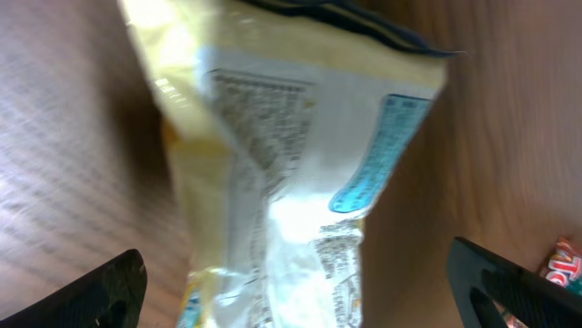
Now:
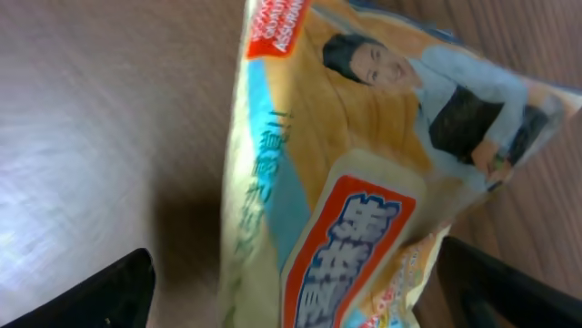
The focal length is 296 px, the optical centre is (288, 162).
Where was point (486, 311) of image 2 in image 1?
on the gripper
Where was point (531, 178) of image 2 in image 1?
[504, 114]
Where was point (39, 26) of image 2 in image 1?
[130, 39]
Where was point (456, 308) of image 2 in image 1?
on the gripper
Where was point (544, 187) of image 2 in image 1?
[512, 119]
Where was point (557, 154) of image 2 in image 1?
[527, 92]
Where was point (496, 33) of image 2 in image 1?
out of view
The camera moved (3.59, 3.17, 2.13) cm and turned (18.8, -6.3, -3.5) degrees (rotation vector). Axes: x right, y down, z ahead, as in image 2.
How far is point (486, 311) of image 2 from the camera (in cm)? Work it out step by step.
In image 1: it moves with the camera, so can't triangulate
Depth ~ 6.7 cm
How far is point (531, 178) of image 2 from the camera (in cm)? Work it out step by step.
In image 1: (504, 114)
Lens distortion: small
Without the rotation = (504, 114) rotated by (-18.8, 6.3, 3.5) degrees = (560, 228)
Disparity in y = 228 - 178 = 50 px
Pixels from centre = 228 - 162 = 66 px
Depth = (focal length * move down - pixels from centre * move ahead) / disparity = (296 * 3.17 - 66 * 2.13) / 50 = (938.32 - 140.58) / 50 = 797.74 / 50 = 16.0 cm
